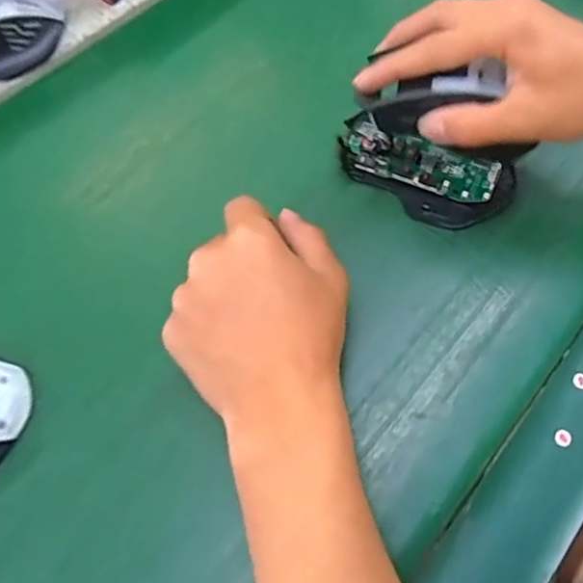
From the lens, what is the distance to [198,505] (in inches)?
14.01

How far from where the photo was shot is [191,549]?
34.5 centimetres

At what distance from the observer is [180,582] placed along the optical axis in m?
0.338

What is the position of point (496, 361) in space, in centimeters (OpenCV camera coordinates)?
(11.5, 3.8, 33.9)

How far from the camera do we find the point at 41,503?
358 mm

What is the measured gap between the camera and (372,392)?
1.132ft

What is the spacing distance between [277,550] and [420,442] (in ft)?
0.308

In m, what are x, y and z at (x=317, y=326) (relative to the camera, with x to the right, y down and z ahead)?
(0.016, 0.014, 0.303)

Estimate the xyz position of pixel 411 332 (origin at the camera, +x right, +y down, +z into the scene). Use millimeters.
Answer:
(71, 22, 354)

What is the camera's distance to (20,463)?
0.369 m

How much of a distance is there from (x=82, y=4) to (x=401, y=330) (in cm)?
36.3

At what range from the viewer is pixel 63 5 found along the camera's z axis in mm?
510

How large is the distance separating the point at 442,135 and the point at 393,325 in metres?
0.112

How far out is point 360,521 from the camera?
0.277m

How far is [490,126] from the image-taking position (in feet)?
0.974

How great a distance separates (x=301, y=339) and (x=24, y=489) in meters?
0.162
